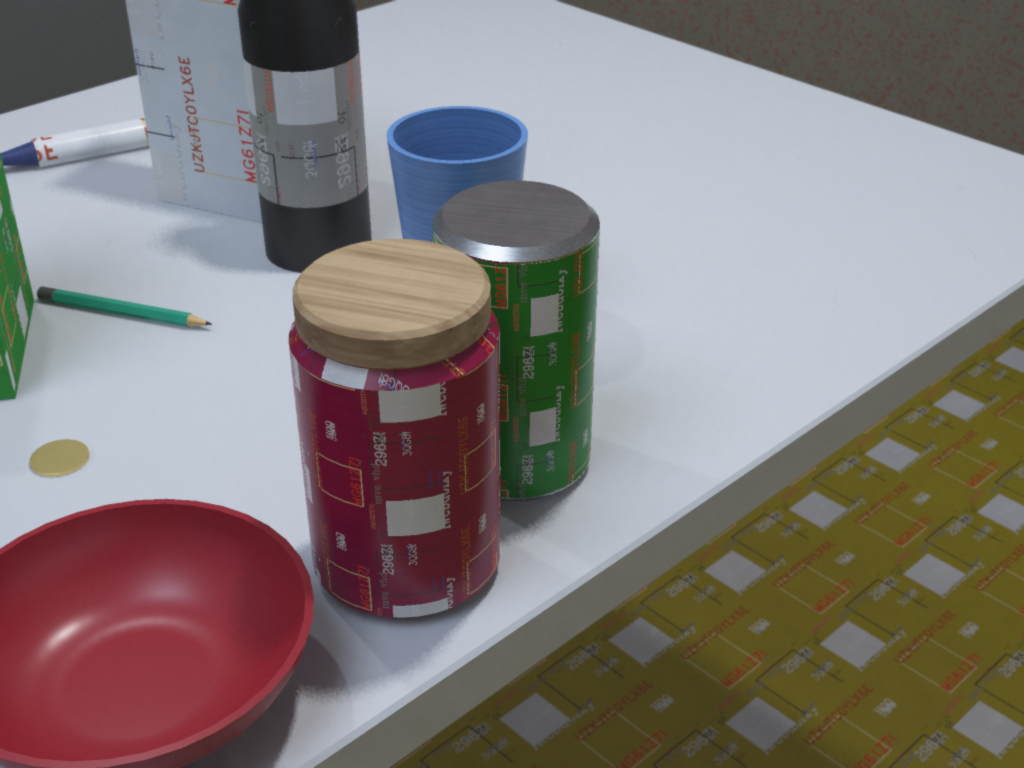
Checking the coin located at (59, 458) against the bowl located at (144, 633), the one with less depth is the bowl.
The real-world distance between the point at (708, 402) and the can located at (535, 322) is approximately 14.5 cm.
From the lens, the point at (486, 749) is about 157.1 cm away.
